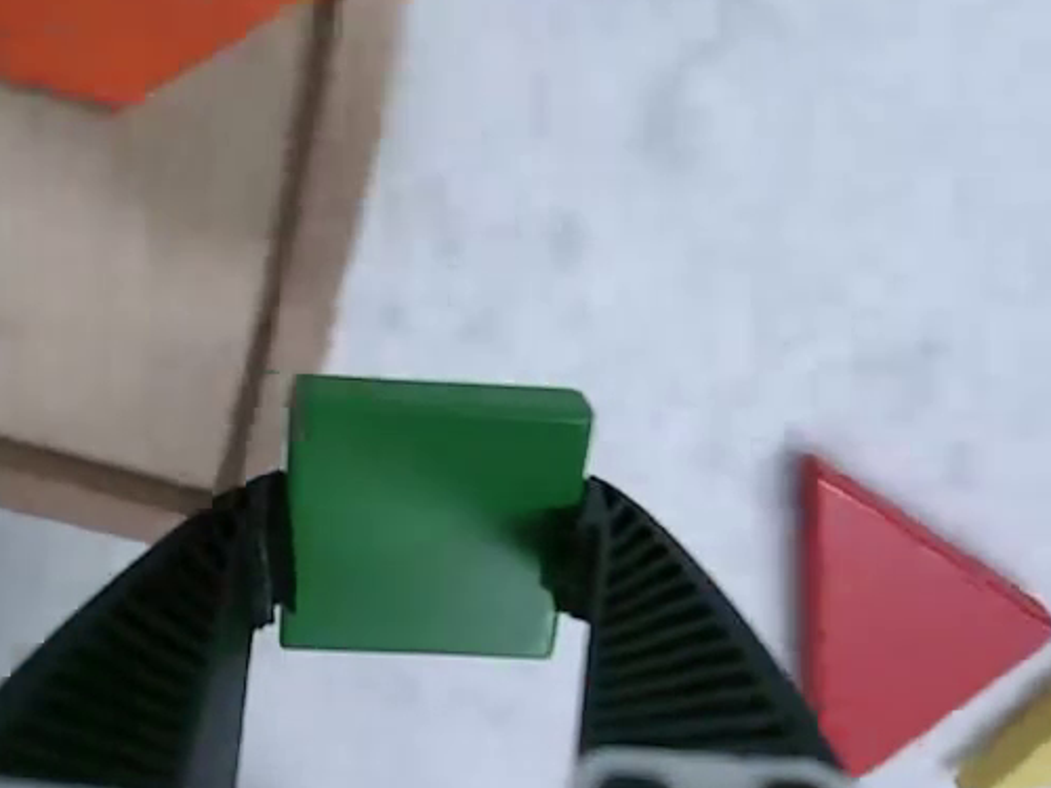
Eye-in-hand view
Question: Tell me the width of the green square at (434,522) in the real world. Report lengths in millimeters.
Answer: It's about 32 mm across.

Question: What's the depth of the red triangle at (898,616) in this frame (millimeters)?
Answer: 185 mm from the camera.

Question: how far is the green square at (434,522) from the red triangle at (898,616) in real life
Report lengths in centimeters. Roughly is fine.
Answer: My estimate is 12 cm.

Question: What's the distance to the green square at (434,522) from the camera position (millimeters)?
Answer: 121 mm.

